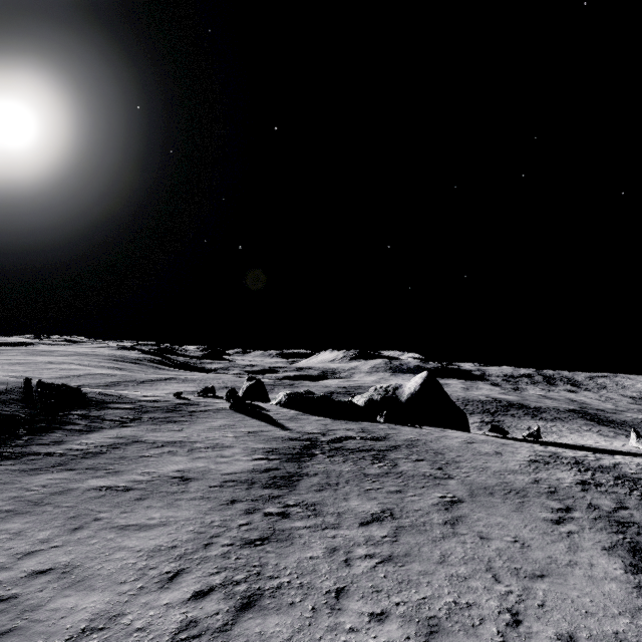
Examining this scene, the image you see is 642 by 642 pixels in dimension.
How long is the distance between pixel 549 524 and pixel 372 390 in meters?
29.8

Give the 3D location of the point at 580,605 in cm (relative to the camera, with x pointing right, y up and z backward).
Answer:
(654, -718, -810)

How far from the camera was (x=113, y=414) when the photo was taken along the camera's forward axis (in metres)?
22.3

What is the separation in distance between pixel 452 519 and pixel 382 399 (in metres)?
26.8

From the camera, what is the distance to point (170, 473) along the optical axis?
14359 millimetres

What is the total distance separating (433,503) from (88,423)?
2020cm

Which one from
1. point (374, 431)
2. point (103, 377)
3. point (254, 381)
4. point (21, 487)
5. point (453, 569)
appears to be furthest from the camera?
point (103, 377)

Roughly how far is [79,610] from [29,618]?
0.87 metres

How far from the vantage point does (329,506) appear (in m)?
12.6

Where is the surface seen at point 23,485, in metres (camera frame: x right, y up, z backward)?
(-11.37, -6.27, -12.27)

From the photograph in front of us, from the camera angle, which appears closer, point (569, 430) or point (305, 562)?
point (305, 562)

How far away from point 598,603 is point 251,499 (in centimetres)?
1079

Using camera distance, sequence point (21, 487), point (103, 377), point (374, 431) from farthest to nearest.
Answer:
point (103, 377) > point (374, 431) > point (21, 487)

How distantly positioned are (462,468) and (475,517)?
602 cm

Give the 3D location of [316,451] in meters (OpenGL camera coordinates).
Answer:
(-0.27, -7.77, -19.06)

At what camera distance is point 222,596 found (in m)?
7.55

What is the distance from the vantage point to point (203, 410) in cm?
2645

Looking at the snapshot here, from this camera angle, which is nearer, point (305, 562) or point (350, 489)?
point (305, 562)

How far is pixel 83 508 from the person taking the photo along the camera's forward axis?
36.1 ft

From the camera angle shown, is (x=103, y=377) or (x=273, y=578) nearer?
(x=273, y=578)

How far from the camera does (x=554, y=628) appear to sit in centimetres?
730

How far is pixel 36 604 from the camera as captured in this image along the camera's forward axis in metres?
6.93

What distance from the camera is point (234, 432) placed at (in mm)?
21297
